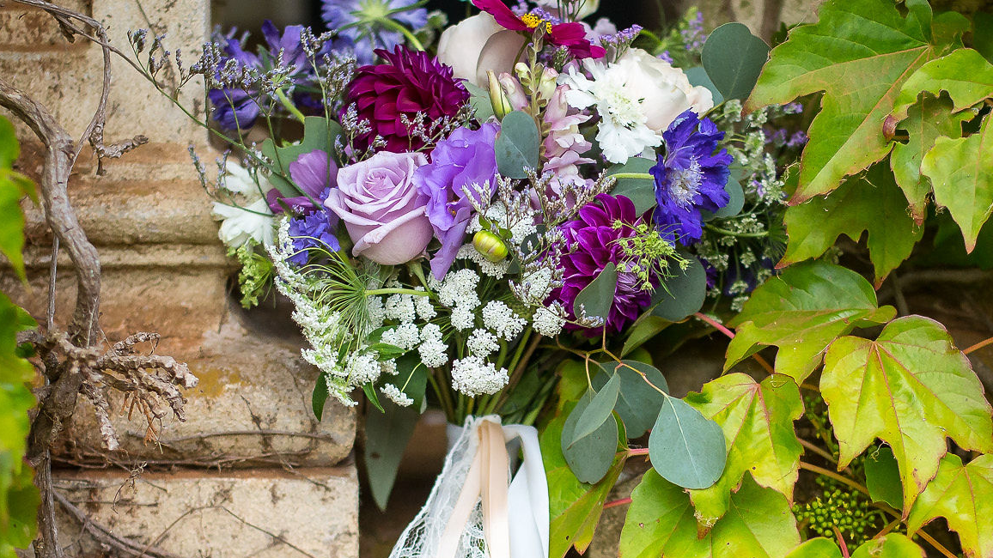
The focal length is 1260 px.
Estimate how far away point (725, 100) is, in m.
0.772
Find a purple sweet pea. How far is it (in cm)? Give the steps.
Location: (458, 185)
Opposite edges: (435, 279), (473, 126)
Size in the image = √((473 − 435)² + (279 − 126)²) = 158 px
Real size ≈ 8.7 cm
Depth = focal length × real size ÷ size in the image = 1260 × 8.7 ÷ 158 = 69.4 cm
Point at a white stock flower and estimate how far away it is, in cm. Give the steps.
Location: (636, 101)
Opposite edges: (572, 105), (713, 94)
Size in the image = √((713 − 572)² + (105 − 94)²) = 141 px
Real size ≈ 8.0 cm
Depth = focal length × real size ÷ size in the image = 1260 × 8.0 ÷ 141 = 71.5 cm
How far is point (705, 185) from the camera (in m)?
0.731
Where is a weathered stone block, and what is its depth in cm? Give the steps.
Location: (238, 519)
Opposite edges: (55, 484), (357, 537)
Size in the image = √((357 − 55)² + (537 − 484)²) = 307 px
Real size ≈ 19.5 cm
Depth = focal length × real size ÷ size in the image = 1260 × 19.5 ÷ 307 = 80.0 cm
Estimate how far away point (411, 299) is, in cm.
71.8
